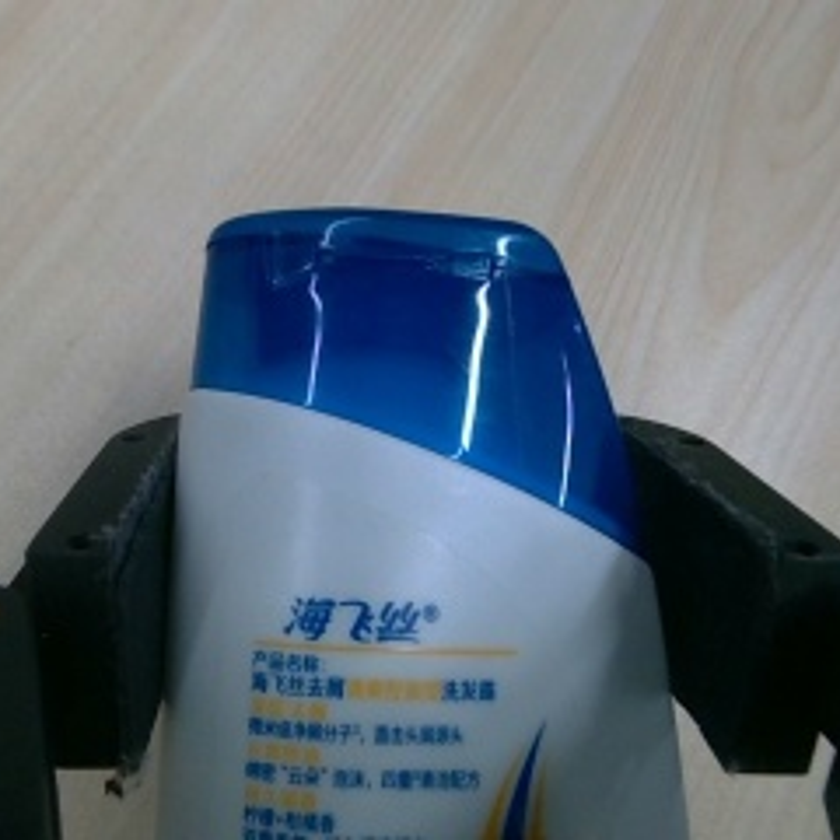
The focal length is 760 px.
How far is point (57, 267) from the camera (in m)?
0.141
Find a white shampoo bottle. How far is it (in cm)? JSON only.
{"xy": [418, 593], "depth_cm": 7.1}
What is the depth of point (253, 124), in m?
0.153
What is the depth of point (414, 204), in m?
0.150
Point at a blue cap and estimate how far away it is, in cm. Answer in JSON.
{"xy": [418, 351], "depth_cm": 7.5}
